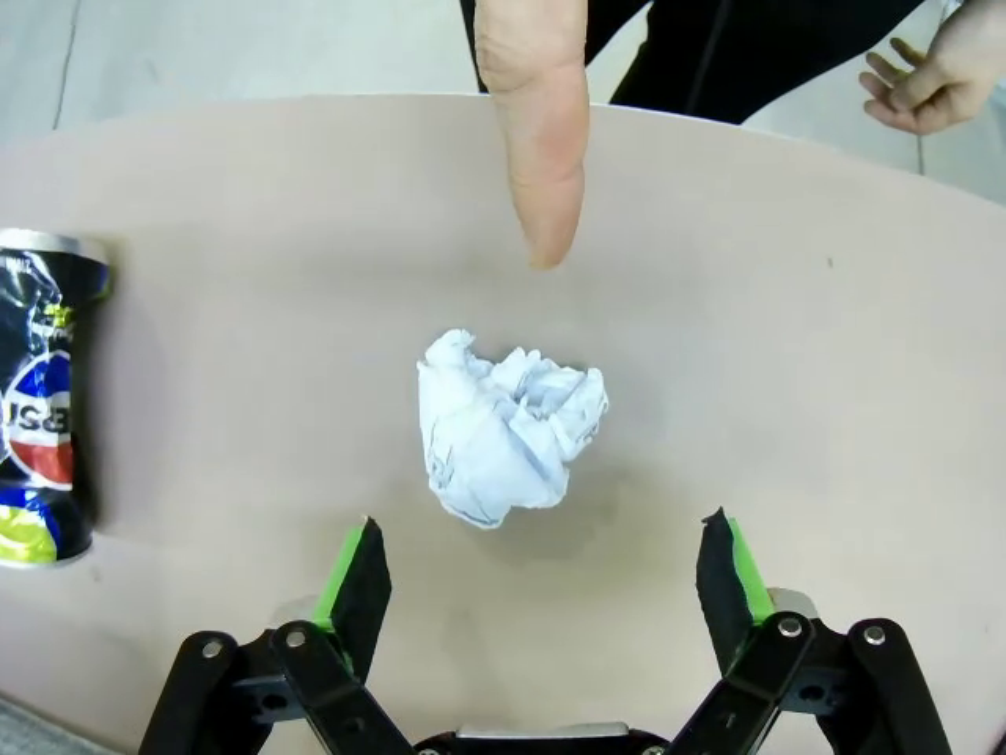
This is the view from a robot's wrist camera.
The crumpled white paper wad is approximately 4.8 centimetres in width.
The distance from the camera to the counter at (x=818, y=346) is 18.3 centimetres.
